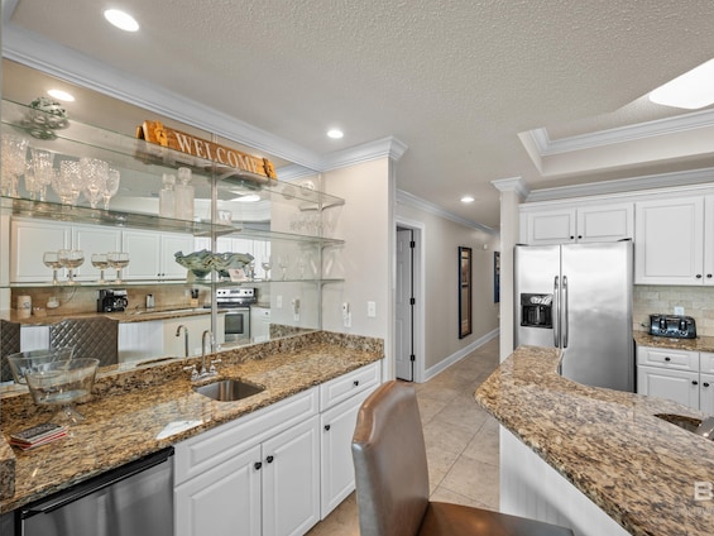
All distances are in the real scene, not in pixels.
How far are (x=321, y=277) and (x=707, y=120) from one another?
132 inches

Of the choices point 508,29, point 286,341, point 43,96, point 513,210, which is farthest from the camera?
point 513,210

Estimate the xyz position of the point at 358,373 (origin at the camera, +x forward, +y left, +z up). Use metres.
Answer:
(2.21, -0.01, -0.72)

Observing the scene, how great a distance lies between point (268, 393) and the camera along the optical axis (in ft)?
5.47

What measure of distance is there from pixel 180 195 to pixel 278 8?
115 centimetres

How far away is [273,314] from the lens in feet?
8.34

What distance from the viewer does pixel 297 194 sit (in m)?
2.65

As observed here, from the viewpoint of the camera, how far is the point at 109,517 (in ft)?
3.63

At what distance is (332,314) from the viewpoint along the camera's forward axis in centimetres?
281

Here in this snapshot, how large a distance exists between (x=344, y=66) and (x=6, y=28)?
4.48 ft

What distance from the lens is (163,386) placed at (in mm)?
1796

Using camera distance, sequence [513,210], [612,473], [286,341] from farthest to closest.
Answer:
[513,210], [286,341], [612,473]

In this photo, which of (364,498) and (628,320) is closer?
(364,498)

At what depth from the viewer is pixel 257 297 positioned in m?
2.41

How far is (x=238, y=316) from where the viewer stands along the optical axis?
2.28m

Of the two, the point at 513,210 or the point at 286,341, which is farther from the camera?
the point at 513,210

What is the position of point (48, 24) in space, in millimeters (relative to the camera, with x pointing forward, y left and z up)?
(1391, 1248, 989)

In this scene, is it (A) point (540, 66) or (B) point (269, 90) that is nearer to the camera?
(A) point (540, 66)

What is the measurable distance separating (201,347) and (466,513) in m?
1.68

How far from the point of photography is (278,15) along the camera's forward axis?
1.28 meters

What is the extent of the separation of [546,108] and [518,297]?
1.89m

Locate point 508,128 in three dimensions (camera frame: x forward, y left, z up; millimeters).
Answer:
(2178, -1048, 960)

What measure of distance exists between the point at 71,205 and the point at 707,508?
2.30m
